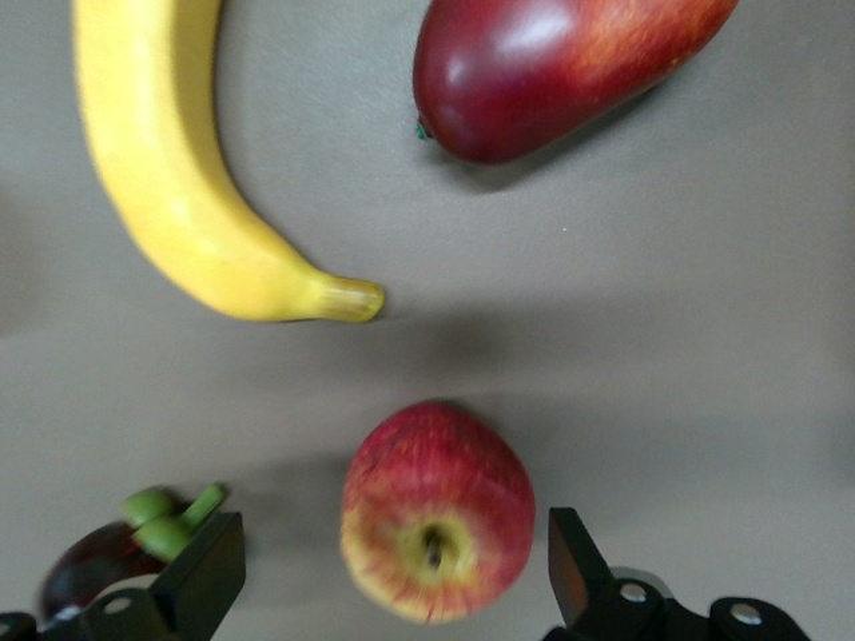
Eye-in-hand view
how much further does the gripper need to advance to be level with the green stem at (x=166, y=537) 4.0 cm.
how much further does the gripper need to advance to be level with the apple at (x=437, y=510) 1.5 cm.
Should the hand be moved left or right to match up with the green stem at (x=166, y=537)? Left.
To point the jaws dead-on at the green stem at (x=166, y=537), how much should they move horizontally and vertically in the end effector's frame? Left by 9.7 cm, then down by 2.7 cm.
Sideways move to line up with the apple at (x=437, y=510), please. Right by 1.2 cm.
